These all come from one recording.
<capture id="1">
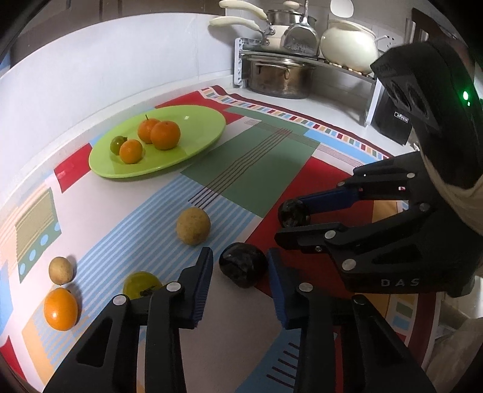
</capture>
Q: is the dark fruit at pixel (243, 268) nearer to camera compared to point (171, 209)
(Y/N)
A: Y
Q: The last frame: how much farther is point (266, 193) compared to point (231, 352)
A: About 3.6 in
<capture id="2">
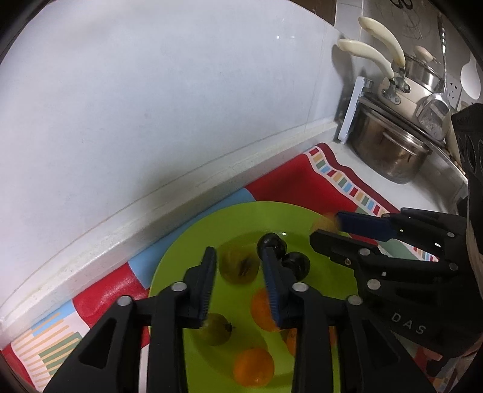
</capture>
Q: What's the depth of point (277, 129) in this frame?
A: About 9.0 in
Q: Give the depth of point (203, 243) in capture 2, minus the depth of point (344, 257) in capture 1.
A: 3.6 in
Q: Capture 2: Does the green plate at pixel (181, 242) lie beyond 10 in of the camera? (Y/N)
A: N
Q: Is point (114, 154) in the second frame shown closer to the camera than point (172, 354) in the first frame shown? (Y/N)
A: N
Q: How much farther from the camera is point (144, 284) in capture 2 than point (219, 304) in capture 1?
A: 1.3 in
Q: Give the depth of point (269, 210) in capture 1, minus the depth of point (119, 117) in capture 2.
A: 2.8 in
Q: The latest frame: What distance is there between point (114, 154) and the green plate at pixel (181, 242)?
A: About 3.9 in
